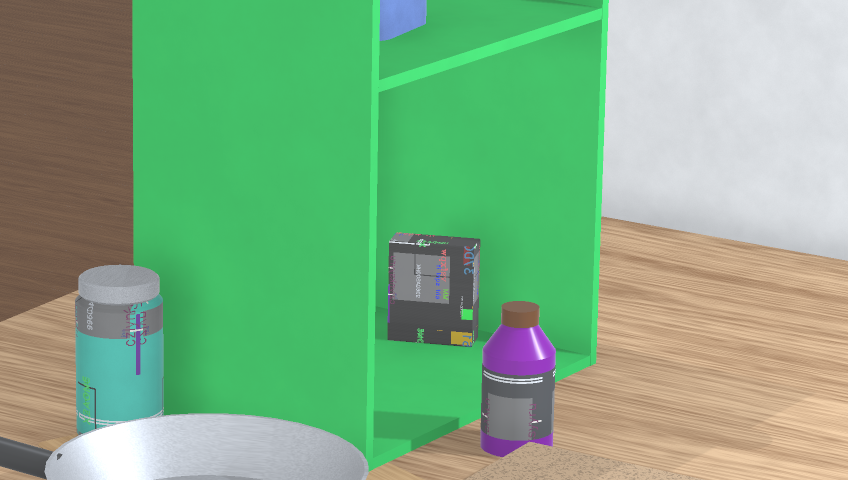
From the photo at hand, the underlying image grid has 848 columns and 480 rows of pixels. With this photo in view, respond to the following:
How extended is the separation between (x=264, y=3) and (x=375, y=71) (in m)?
0.108

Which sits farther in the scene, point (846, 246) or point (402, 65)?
point (846, 246)

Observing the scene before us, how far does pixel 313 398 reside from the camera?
8.816ft

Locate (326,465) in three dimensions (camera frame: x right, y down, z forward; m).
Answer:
(-0.074, 0.171, 2.615)

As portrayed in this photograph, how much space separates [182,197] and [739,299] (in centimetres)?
63.4

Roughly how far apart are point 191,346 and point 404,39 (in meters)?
0.298

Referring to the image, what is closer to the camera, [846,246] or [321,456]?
[321,456]

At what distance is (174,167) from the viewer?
271.5 cm

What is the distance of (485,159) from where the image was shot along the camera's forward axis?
294.9 centimetres

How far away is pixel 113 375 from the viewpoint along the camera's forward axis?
269.3cm

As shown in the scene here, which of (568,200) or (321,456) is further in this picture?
(568,200)

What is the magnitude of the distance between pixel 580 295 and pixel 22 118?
3887 millimetres

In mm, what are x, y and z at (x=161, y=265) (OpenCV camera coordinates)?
(-210, 20, 2746)

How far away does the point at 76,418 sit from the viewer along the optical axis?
2.733 m

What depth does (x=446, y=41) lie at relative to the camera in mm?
2719

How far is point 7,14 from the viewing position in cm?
755.2

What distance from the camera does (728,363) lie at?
2.950 metres
